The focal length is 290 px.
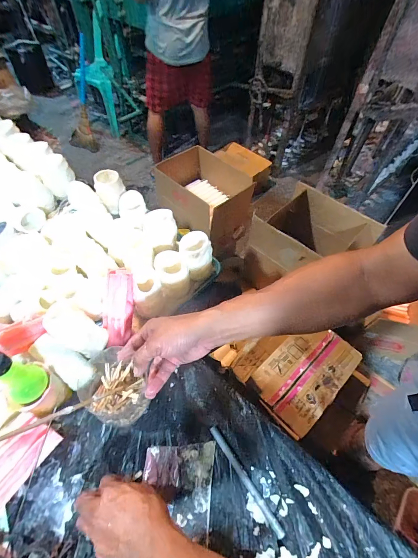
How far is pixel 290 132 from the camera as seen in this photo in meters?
2.01

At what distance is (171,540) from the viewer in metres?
0.31

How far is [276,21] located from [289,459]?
1973 millimetres

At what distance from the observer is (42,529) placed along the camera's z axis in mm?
399

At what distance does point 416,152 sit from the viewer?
1.76 meters

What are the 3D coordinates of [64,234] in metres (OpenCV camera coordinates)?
(-0.336, -0.103, 0.668)

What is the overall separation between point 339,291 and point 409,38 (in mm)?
1233

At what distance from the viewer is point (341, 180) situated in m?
1.43

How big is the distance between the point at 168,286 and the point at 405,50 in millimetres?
1284

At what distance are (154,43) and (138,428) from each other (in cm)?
165.9

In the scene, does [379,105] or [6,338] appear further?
[379,105]

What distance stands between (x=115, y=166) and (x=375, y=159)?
163.7 cm

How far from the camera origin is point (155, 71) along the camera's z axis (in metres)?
1.50

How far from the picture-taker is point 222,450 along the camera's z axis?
0.45 metres

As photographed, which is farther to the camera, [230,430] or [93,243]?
[93,243]

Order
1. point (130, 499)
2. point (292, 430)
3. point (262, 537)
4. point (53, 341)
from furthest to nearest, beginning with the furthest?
point (292, 430) > point (53, 341) > point (262, 537) > point (130, 499)

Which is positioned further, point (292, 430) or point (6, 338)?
point (292, 430)

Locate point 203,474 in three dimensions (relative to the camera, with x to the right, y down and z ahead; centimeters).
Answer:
(-0.9, 29.9, 43.9)

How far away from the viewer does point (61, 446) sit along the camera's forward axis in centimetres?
44.9

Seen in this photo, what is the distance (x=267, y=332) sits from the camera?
0.41 m

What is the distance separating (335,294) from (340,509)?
316 mm

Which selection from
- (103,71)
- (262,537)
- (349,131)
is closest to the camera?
(262,537)

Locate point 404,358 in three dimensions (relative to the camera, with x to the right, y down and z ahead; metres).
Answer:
(0.842, 0.344, 1.236)
